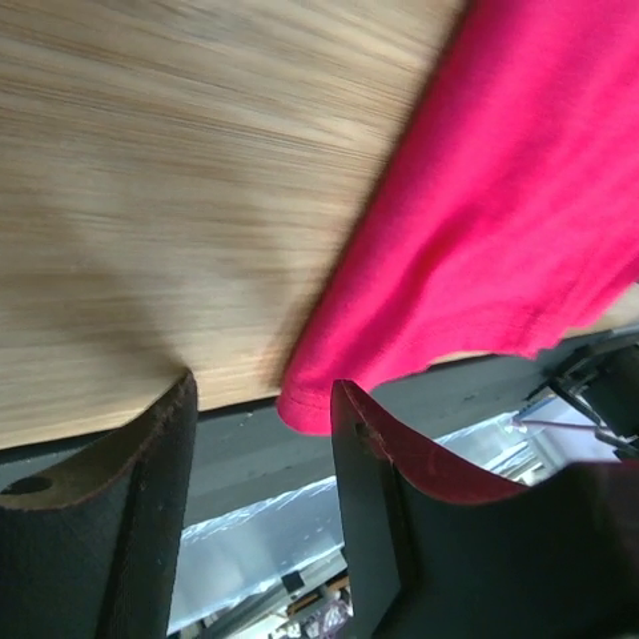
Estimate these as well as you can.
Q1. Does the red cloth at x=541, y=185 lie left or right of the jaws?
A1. Right.

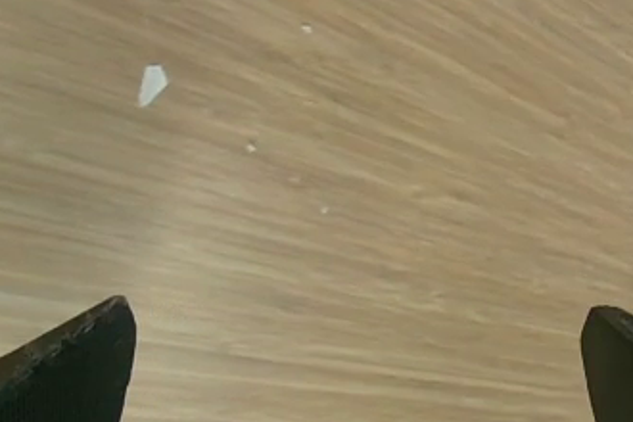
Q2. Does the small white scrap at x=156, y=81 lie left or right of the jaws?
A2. Left.

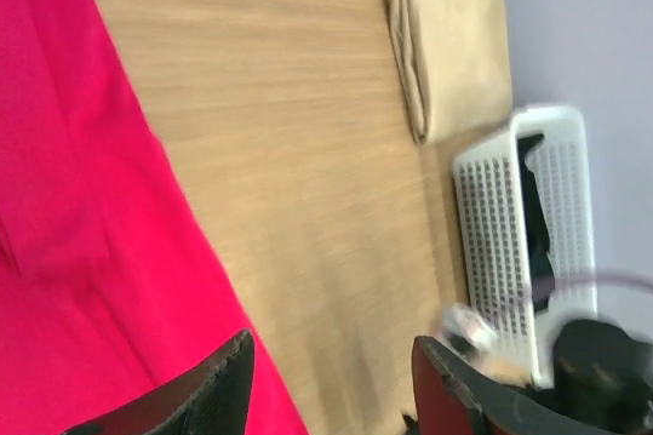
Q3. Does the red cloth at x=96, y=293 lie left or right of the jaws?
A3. Left.

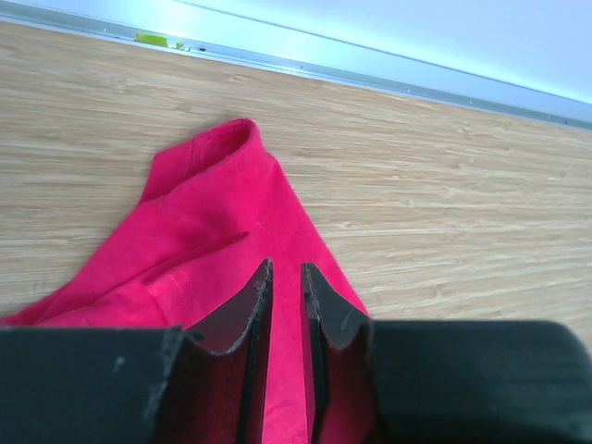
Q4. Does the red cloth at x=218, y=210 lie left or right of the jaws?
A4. Left.

